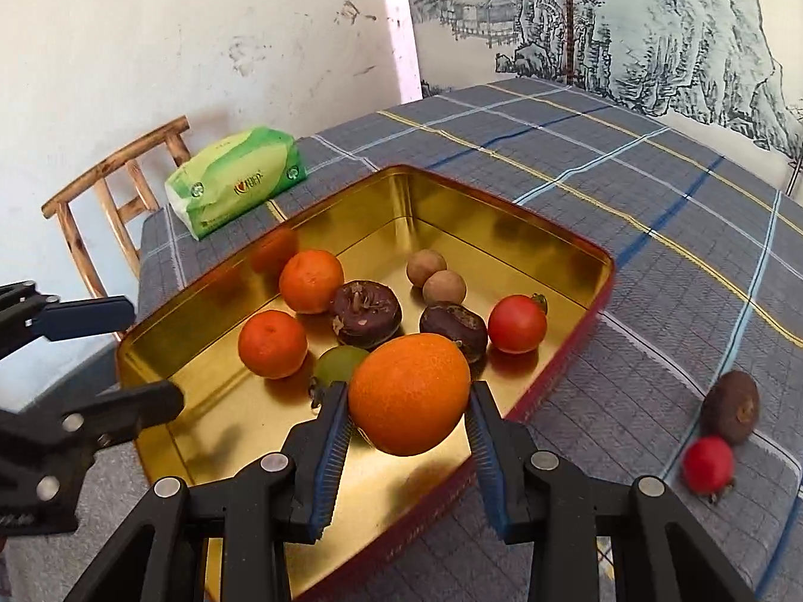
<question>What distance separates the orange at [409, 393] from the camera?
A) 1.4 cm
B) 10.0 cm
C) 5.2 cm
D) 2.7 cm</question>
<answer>B</answer>
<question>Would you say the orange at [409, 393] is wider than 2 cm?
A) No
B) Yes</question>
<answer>B</answer>
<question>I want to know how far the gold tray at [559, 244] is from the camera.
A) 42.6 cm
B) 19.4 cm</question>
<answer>B</answer>
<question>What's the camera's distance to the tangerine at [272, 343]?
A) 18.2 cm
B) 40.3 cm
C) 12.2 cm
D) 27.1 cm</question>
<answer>A</answer>
